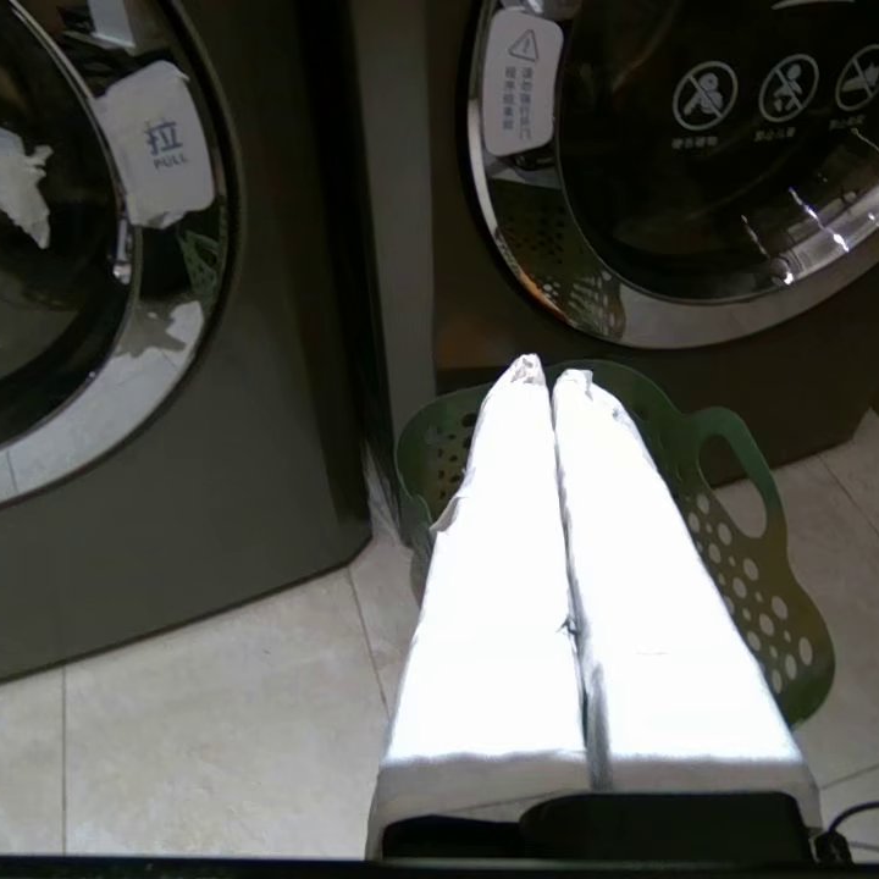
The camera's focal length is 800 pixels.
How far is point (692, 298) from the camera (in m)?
0.72
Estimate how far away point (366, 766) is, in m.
0.79
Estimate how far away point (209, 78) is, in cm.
49.0
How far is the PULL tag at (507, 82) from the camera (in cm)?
56.3
